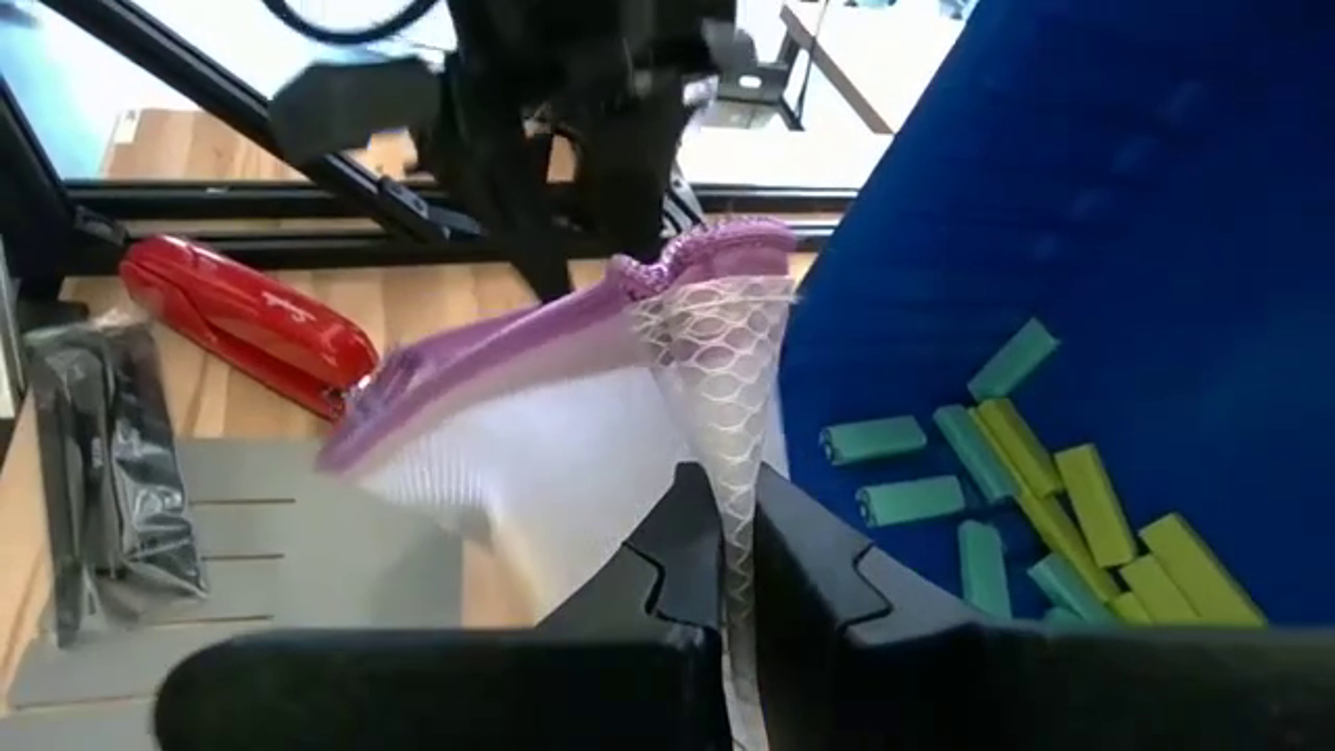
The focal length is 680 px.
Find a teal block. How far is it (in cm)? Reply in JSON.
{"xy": [956, 426], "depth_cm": 47.7}
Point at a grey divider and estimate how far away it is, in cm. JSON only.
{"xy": [326, 560], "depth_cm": 35.1}
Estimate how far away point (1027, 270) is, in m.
0.409
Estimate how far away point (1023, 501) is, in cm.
45.3
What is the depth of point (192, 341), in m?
0.407
